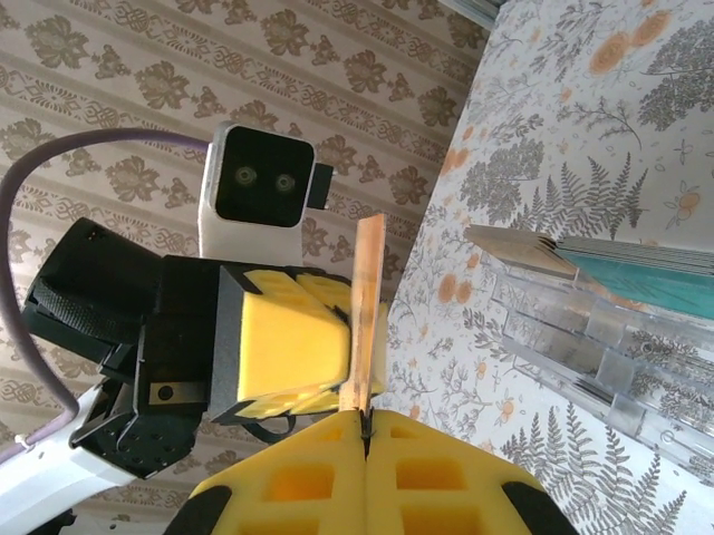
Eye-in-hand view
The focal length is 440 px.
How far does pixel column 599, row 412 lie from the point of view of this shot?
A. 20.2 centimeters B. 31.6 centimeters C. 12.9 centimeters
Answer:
B
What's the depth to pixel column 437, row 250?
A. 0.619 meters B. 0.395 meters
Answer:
A
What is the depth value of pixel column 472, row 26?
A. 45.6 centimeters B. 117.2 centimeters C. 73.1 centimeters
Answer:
C
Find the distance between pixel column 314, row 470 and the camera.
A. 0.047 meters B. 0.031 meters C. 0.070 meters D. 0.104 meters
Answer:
C
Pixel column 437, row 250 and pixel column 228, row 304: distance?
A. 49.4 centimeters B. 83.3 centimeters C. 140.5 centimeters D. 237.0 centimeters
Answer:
A
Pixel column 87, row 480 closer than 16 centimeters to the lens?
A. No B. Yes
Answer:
A
